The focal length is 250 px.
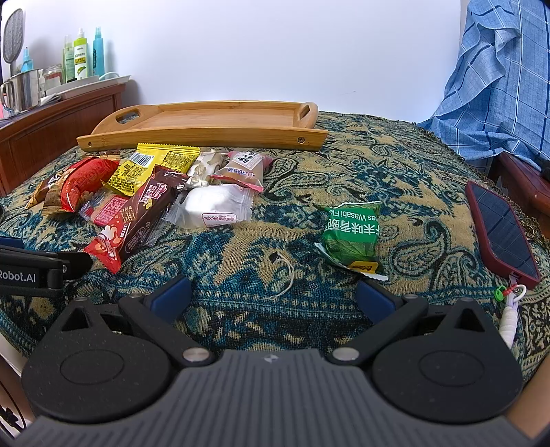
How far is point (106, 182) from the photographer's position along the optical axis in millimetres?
216

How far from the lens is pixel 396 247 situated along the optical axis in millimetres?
171

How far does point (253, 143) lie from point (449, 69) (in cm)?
72.1

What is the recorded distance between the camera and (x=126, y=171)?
0.206 metres

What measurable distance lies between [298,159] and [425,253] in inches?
6.58

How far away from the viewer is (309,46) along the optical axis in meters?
0.583

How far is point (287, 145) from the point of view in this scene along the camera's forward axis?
300 millimetres

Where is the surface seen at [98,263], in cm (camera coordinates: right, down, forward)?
(-11.9, 3.1, 14.5)

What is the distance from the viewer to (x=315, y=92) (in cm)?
65.7

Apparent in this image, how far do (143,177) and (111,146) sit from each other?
0.177m

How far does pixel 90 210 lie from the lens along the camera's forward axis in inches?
7.33

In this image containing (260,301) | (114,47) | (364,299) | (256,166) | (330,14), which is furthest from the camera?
(114,47)

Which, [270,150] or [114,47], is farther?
[114,47]

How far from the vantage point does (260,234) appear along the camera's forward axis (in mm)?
177

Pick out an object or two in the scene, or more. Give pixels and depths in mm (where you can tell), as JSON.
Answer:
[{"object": "yellow pack", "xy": [151, 167]}, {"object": "empty bamboo tray", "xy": [203, 136], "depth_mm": 299}, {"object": "red case", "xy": [499, 230]}, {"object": "red-brown bar", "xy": [134, 220], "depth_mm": 162}, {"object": "white pack", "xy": [215, 206], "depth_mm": 179}, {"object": "loose white string", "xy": [292, 274]}]

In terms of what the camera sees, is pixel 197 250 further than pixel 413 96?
No

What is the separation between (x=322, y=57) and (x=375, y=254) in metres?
0.641

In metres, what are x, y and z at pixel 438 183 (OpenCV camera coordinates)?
(0.201, -0.043, 0.262)
